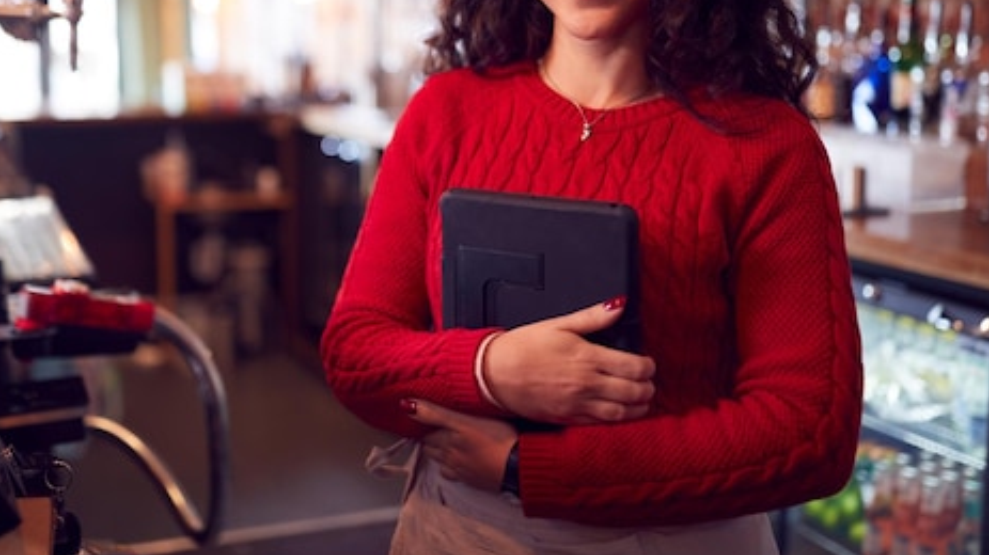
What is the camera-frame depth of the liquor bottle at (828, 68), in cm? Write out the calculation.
Edge pixels: (823, 24), (824, 122)
Physical size parallel to the image plane ≈ 25.4 cm
Size in the image = √((824 - 823)² + (122 - 24)²) = 98 px
Focal length ≈ 1370 px
Distance from the camera = focal length · physical size / size in the image = 1370 · 25.4 / 98 = 355.1 cm
